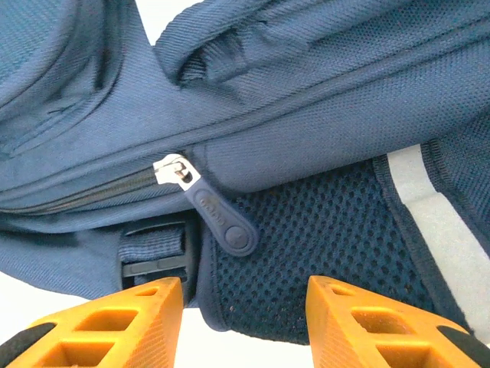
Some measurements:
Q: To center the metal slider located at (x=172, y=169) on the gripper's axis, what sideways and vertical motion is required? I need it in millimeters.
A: 25mm to the left, 31mm up
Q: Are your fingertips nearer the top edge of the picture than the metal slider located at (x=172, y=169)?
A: no
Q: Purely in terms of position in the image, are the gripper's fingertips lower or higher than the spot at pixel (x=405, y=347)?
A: higher
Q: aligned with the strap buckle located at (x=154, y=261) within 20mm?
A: no
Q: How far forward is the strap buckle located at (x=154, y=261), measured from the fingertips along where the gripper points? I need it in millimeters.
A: 20mm
